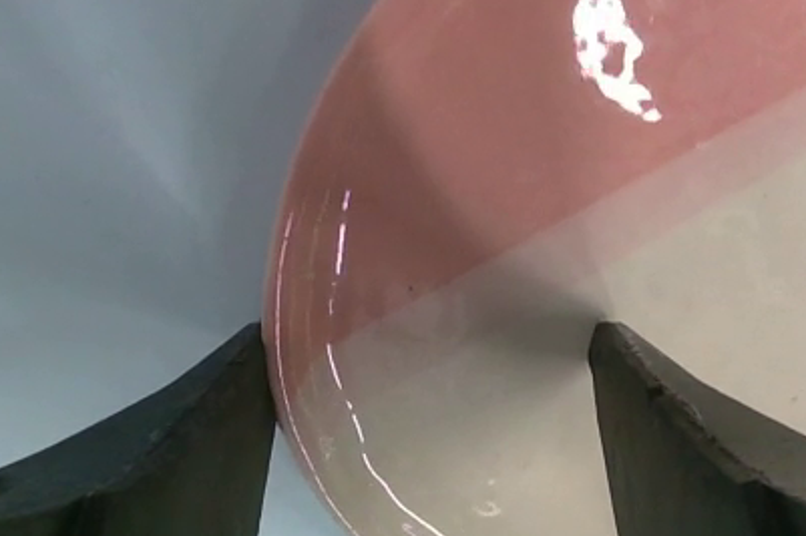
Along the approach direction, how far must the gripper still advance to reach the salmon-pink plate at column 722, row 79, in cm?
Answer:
Roughly 2.0 cm ahead of the tips.
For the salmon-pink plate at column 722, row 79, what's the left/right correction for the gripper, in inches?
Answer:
Roughly 1.8 in right for the salmon-pink plate at column 722, row 79.
